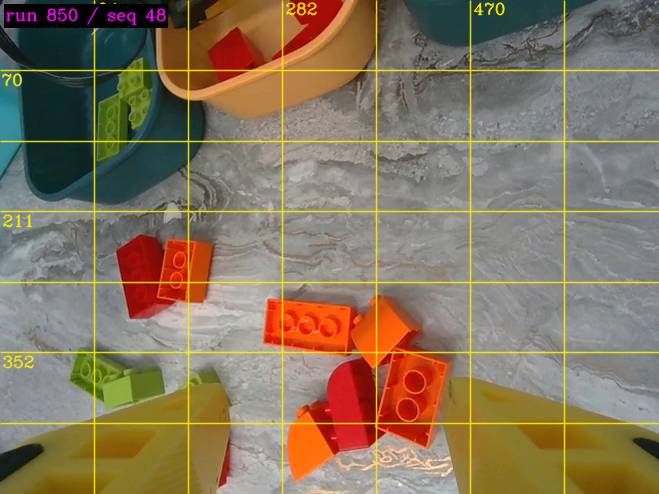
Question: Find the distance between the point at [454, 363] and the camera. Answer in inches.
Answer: 9.3 inches

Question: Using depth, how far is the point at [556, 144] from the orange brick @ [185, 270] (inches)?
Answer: 10.6 inches

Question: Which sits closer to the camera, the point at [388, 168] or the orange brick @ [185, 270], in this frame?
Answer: the point at [388, 168]

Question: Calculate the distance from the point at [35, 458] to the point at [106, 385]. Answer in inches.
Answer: 11.6 inches

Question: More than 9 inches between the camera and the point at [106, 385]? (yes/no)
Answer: yes

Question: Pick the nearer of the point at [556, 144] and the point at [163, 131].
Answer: the point at [556, 144]

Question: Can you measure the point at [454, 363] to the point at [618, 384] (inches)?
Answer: 3.2 inches

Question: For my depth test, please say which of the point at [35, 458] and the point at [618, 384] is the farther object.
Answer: the point at [618, 384]

